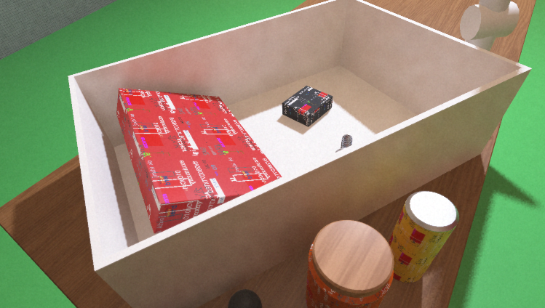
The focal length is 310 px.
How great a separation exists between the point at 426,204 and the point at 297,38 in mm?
490

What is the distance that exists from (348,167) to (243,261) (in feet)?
0.578

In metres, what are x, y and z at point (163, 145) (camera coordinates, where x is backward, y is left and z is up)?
(-0.450, 0.161, 0.012)

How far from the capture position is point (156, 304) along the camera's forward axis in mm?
348

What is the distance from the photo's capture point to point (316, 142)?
615 mm

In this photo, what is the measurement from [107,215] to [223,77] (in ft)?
1.321

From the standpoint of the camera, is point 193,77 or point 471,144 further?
point 193,77

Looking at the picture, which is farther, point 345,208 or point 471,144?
point 471,144

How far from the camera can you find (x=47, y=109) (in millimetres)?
2198

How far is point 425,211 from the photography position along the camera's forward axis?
336 mm

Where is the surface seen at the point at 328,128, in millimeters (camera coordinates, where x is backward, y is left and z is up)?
(-642, -114, 53)

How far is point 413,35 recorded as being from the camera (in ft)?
1.947

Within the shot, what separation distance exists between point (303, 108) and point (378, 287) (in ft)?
1.371

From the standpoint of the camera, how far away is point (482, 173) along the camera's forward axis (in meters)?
0.543

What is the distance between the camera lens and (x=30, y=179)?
5.586 feet

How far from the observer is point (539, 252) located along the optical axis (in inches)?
50.25

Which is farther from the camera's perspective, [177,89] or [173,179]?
[177,89]

